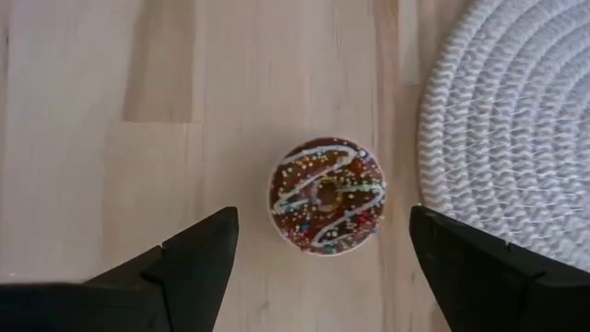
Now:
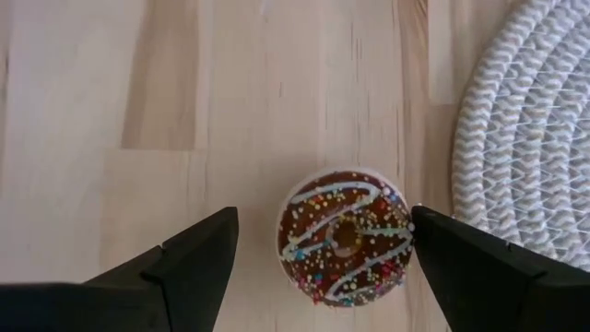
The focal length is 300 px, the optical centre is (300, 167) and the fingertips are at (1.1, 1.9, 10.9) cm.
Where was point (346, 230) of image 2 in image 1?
[328, 190]
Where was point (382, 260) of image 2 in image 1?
[359, 211]
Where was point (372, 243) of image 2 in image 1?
[351, 197]
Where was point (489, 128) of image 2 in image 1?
[447, 104]
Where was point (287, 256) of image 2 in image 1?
[277, 210]
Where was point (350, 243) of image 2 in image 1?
[332, 201]
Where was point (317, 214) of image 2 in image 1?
[304, 173]
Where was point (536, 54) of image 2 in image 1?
[486, 43]
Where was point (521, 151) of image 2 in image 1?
[473, 123]
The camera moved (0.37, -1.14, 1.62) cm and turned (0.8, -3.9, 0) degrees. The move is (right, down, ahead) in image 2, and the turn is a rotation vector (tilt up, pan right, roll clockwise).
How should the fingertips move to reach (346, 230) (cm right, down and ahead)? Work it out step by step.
Match in image 1: (328, 190)
Lens distortion: small
With the camera's turn undone = (328, 190) rotated by (-0.8, 3.9, 0) degrees = (349, 194)
Shift in y = 194 - 230 = -36 px
Pixels from centre = 194 - 167 = 27 px
Depth = (focal length · move down - pixels from centre · move ahead) / shift = (300 · (-1.14) - 27 · 1.62) / (-36) = (-342 - 43.74) / (-36) = -385.74 / (-36) = 10.7 cm
Right of the camera = (x - centre x) · depth / focal length = (346 - 300) · 10.7 / 300 = 1.6 cm
Down from the camera = (y - centre y) · depth / focal length = (230 - 167) · 10.7 / 300 = 2.2 cm
From the fingertips = (right, down, depth) - fingertips = (1.6, 2.2, 10.7) - (1.1, 1.9, 10.9) = (0.5, 0.3, -0.2) cm
Between the fingers? yes
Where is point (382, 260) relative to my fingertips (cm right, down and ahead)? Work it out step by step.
Match in image 1: (359, 211)
Lens distortion: small
With the camera's turn undone = (359, 211) rotated by (-0.8, 3.9, 0) degrees = (381, 216)
Shift in y = 216 - 260 = -44 px
Pixels from centre = 216 - 167 = 49 px
Depth = (focal length · move down - pixels from centre · move ahead) / shift = (300 · (-1.14) - 49 · 1.62) / (-44) = (-342 - 79.38) / (-44) = -421.38 / (-44) = 9.6 cm
Right of the camera = (x - centre x) · depth / focal length = (382 - 300) · 9.6 / 300 = 2.6 cm
Down from the camera = (y - centre y) · depth / focal length = (260 - 167) · 9.6 / 300 = 3.0 cm
From the fingertips = (right, down, depth) - fingertips = (2.6, 3.0, 9.6) - (1.1, 1.9, 10.9) = (1.5, 1.1, -1.3) cm
Between the fingers? yes
